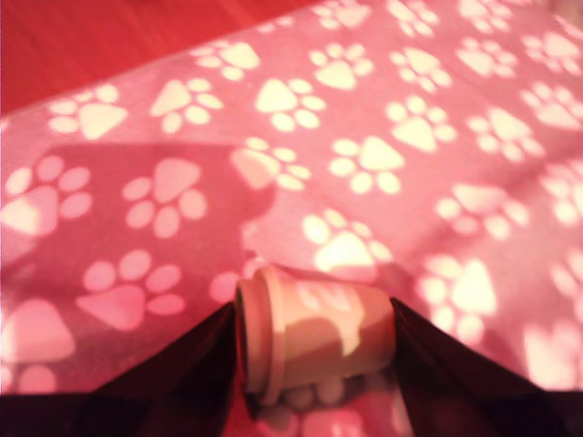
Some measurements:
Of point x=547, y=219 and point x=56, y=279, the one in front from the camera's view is point x=56, y=279.
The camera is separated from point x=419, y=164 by 0.179 m.
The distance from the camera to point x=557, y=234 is 0.167 m.
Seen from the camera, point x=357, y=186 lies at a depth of 0.170 m.
